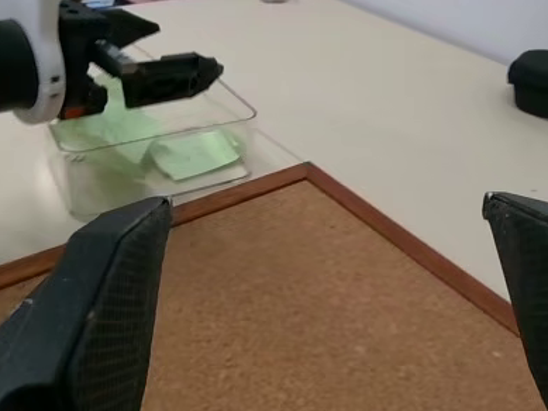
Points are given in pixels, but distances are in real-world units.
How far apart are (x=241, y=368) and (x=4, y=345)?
22.4 cm

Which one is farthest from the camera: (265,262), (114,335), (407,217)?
(407,217)

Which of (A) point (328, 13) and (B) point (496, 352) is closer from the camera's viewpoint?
(B) point (496, 352)

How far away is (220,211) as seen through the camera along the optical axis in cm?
37.9

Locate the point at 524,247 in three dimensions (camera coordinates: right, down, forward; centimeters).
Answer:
(4.0, 0.7, 9.0)

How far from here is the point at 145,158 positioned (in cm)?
41.8

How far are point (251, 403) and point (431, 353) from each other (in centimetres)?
9.8

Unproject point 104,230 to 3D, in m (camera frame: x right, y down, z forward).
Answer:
(-0.024, 0.003, 0.080)

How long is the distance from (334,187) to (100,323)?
351mm

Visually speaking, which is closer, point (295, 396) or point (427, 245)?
point (295, 396)

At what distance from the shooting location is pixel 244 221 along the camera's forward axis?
1.220 ft

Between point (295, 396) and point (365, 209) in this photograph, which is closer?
point (295, 396)

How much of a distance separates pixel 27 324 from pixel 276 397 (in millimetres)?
216

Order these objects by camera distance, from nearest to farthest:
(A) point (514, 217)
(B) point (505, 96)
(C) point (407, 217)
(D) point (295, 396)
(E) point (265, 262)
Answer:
(A) point (514, 217) < (D) point (295, 396) < (E) point (265, 262) < (C) point (407, 217) < (B) point (505, 96)

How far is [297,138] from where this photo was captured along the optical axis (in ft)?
1.606

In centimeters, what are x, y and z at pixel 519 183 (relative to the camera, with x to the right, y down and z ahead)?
(20.2, -1.8, 45.6)

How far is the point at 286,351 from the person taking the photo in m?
0.287

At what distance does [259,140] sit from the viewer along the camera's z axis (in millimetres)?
482

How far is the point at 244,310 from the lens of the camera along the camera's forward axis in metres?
0.307

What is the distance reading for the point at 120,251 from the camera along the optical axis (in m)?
0.075

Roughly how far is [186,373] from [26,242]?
148mm

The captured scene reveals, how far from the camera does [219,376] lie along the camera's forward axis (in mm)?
271

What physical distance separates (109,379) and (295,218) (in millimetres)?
311
